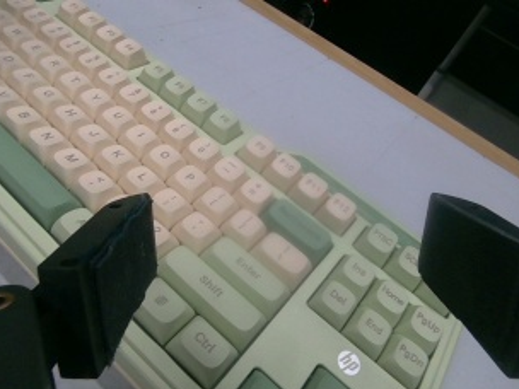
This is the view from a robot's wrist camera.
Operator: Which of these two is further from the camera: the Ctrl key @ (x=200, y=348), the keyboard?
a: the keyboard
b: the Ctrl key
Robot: a
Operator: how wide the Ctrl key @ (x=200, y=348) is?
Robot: 0.8 inches
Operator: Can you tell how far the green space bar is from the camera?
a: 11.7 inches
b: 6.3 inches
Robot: b
